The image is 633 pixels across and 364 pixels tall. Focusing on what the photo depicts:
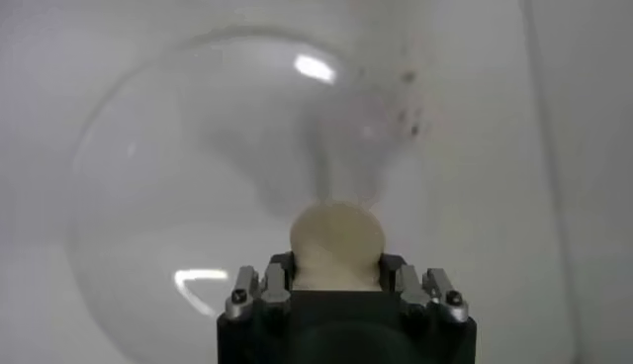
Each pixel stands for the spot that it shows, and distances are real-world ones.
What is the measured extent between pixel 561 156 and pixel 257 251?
33.9 cm

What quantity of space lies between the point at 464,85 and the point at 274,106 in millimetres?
200

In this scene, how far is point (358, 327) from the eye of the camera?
13.5cm

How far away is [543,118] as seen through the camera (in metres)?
0.352

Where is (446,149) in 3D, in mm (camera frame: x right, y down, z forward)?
(132, -35, 337)

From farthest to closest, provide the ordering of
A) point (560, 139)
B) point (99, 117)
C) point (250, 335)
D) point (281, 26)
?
point (560, 139), point (281, 26), point (99, 117), point (250, 335)

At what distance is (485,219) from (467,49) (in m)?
0.180

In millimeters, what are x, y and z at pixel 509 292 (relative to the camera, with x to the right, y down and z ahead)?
(203, 117, 345)

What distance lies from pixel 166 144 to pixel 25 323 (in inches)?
7.67

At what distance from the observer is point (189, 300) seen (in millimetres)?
297

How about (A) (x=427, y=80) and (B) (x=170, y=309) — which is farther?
(A) (x=427, y=80)

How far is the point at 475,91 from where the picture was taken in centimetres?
34.1

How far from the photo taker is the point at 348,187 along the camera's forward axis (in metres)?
0.319

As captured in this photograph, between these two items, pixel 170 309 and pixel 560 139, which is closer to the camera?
pixel 170 309

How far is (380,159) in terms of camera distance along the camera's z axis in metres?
0.322

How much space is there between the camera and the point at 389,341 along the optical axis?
128 mm

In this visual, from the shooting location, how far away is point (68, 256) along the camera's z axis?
11.18 inches

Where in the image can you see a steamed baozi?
[336, 240]
